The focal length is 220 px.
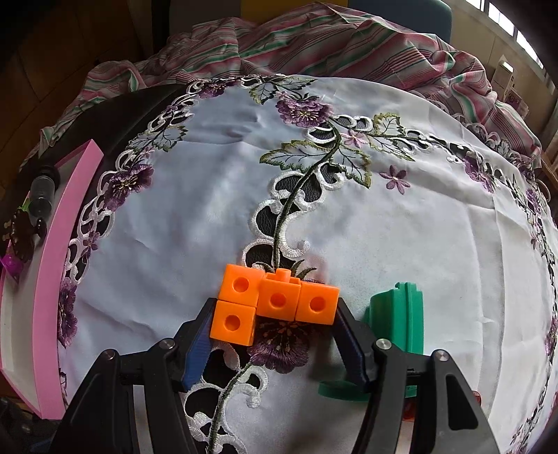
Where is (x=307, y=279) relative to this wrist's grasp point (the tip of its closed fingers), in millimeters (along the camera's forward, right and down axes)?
(1, 19, -15)

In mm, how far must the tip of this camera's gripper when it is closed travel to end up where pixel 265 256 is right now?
31

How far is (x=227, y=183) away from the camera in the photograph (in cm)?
16.1

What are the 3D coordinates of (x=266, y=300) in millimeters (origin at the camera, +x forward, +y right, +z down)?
(103, -4, 28)

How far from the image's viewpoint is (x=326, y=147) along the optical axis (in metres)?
0.178

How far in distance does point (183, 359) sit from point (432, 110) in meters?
0.383

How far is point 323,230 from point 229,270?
7.0 cm

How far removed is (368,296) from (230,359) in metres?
0.092

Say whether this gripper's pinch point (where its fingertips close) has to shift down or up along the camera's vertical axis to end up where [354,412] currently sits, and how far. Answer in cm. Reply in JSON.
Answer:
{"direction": "down", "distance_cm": 6.3}

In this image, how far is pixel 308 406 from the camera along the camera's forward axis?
9.6 centimetres

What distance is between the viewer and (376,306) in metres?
0.104

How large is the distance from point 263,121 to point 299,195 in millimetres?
103

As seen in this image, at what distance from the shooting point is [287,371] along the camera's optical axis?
0.106m

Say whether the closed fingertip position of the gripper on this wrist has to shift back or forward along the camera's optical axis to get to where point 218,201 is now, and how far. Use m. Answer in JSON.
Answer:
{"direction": "forward", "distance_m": 0.026}

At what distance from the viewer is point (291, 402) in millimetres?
98

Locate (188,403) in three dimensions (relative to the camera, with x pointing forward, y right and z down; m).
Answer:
(0.095, -0.052, 0.096)

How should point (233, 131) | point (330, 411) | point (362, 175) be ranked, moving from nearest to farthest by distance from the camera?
point (330, 411), point (362, 175), point (233, 131)

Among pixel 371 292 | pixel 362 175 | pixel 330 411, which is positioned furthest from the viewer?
pixel 362 175

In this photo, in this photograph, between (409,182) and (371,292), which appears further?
(409,182)

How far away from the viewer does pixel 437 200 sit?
6.00 inches

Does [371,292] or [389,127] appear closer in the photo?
[371,292]

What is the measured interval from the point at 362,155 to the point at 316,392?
190mm

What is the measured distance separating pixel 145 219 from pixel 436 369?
7.98 inches

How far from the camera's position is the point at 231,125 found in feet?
0.638

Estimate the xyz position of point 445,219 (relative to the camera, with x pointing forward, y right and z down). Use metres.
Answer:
(0.144, 0.152, -0.022)

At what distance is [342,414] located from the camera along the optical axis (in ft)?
0.302

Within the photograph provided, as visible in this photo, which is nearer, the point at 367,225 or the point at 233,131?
the point at 367,225
